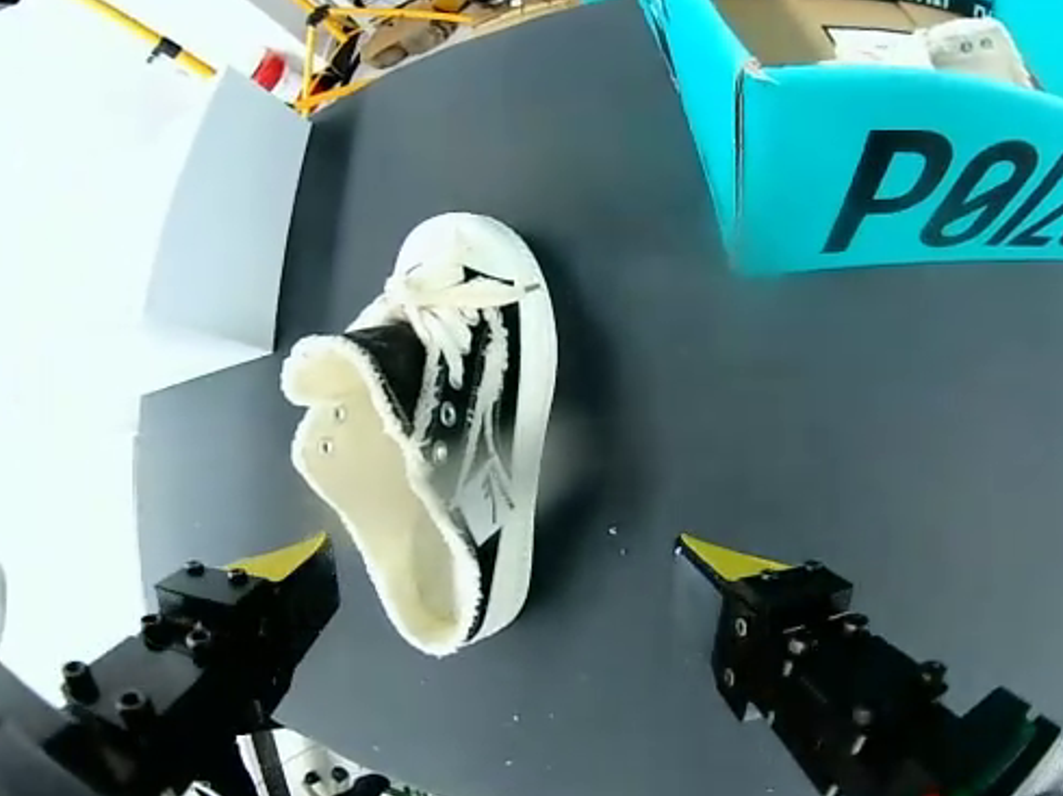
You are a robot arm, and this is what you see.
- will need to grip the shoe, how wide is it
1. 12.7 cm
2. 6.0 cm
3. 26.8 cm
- 1
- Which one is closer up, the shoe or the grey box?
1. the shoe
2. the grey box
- 1
